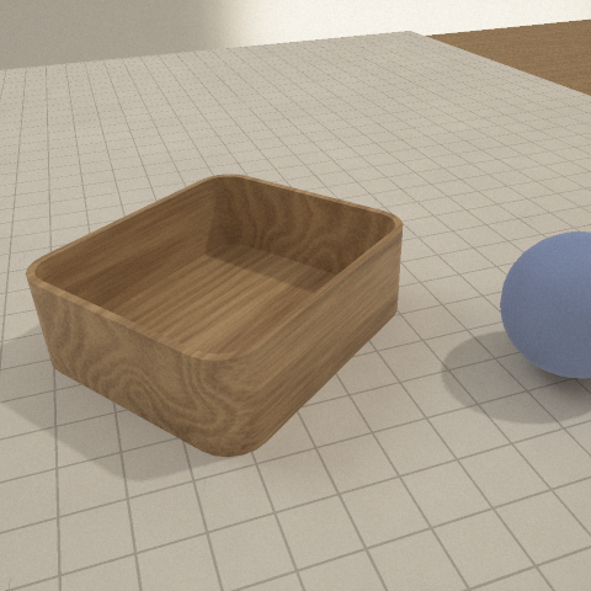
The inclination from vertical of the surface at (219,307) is 90 deg.
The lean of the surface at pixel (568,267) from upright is 54 deg.
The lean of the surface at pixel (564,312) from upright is 25 deg.
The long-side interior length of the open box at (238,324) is 12.2 centimeters.
